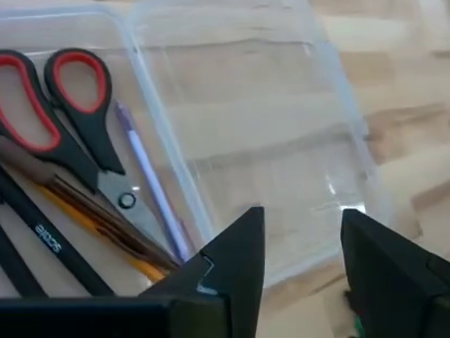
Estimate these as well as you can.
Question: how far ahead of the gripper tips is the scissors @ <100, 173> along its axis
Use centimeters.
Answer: I'd say 11.5 centimeters.

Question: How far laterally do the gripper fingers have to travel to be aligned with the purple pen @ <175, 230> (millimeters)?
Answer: For the purple pen @ <175, 230>: 78 millimeters to the left.

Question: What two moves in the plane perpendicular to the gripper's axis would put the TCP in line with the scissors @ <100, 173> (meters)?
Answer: In gripper coordinates, pointing the fingers straight at the scissors @ <100, 173> calls for a shift of 0.122 meters to the left and 0.030 meters down.

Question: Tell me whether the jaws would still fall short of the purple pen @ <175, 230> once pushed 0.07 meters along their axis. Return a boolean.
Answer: true

